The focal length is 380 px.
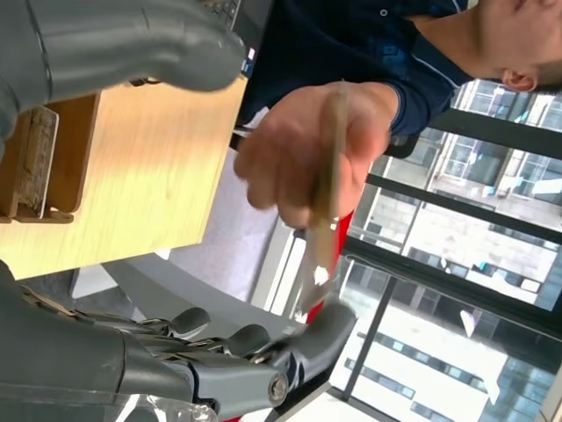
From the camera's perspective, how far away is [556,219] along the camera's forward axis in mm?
2993

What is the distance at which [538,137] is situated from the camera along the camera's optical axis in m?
2.66

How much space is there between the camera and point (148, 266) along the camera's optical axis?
1.43 meters

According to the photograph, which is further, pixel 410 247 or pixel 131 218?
pixel 410 247

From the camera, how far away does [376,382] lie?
3.46m

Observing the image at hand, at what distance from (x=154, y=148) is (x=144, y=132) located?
3.3 centimetres

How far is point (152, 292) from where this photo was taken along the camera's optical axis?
4.419 feet

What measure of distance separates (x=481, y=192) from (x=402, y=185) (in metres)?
0.60

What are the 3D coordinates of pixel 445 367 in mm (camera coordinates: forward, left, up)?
(3285, -1376, -1313)

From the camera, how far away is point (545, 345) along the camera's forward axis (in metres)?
3.03

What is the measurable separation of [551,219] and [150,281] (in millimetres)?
3002

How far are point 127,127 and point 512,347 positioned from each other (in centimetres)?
353.1

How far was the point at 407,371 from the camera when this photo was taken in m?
3.38

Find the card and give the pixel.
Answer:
(327, 188)

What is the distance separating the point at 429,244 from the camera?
337.0 centimetres

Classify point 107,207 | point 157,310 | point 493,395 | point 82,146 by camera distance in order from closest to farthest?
point 82,146 → point 107,207 → point 157,310 → point 493,395

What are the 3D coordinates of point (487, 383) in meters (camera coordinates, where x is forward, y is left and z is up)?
(3.169, -1.656, -1.391)

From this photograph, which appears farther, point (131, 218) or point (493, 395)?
point (493, 395)
